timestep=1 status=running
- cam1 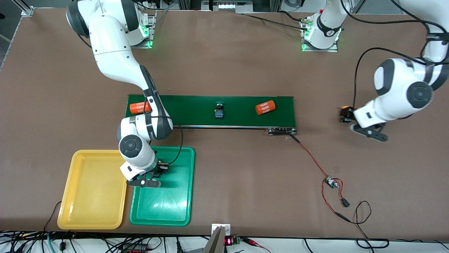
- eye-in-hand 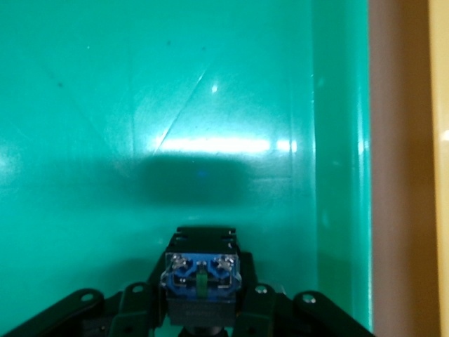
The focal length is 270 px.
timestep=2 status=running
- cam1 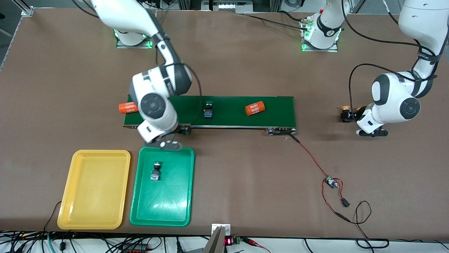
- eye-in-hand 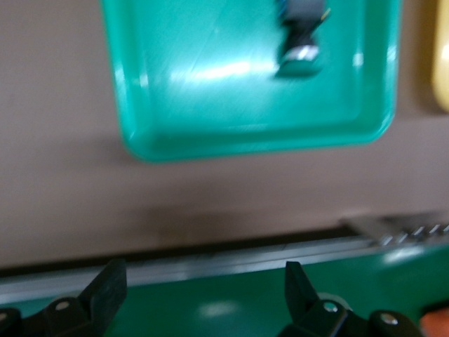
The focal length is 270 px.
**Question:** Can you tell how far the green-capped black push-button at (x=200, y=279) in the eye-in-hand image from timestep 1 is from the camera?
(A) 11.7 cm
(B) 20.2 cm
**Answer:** A

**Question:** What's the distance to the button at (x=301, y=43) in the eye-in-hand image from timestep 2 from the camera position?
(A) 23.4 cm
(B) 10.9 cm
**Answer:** A

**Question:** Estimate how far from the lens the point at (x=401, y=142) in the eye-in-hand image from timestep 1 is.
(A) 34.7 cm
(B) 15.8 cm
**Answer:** B

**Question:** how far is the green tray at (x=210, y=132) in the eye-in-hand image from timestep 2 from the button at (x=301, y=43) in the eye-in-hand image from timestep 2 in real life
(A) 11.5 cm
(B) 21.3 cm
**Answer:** A

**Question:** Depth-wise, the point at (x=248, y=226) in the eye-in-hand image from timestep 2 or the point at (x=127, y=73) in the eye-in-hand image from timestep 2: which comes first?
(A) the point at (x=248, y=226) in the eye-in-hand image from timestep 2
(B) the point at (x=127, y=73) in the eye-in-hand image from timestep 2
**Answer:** B

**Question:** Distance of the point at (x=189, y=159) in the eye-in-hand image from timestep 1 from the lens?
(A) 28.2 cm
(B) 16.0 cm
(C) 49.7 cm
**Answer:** B

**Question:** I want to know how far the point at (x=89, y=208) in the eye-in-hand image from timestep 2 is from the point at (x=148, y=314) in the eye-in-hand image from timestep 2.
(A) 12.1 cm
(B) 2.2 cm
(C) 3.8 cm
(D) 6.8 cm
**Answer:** A

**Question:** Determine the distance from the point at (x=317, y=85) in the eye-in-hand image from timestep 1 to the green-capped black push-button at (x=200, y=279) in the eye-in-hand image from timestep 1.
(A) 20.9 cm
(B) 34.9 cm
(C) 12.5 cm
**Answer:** C

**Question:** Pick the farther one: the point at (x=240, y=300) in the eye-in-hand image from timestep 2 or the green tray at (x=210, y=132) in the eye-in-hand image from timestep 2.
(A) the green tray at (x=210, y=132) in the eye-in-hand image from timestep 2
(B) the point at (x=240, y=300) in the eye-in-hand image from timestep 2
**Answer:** A

